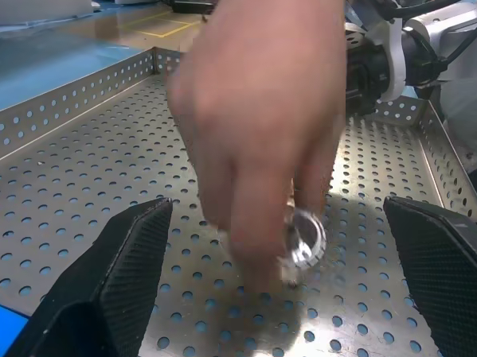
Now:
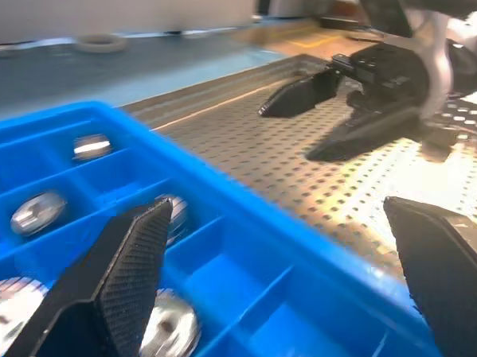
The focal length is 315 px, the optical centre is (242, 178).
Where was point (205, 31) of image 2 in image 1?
[29, 26]
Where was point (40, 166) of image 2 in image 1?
out of view
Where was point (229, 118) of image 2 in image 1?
[71, 149]
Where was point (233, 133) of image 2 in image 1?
[79, 172]
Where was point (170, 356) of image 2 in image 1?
out of view
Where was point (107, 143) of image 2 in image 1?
out of view
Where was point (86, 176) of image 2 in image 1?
out of view
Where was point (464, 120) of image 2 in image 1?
hidden
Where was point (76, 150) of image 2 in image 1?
out of view
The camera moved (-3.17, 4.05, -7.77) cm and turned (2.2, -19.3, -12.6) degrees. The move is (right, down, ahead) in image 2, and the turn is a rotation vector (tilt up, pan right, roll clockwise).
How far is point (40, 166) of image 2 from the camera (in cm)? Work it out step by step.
Same point in image 1: out of view, so can't triangulate
Estimated depth ≈ 24.7 cm
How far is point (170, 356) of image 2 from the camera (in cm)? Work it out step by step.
Same point in image 1: out of view, so can't triangulate
Estimated depth ≈ 15.1 cm
